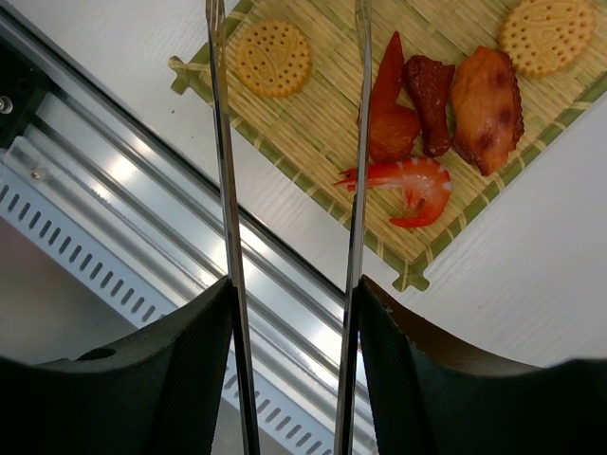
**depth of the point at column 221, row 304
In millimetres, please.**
approximately 116 mm

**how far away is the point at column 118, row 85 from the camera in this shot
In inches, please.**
approximately 10.7 in

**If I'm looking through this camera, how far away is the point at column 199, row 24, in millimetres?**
approximately 257 mm

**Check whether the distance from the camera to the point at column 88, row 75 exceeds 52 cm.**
no

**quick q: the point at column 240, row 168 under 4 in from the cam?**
no

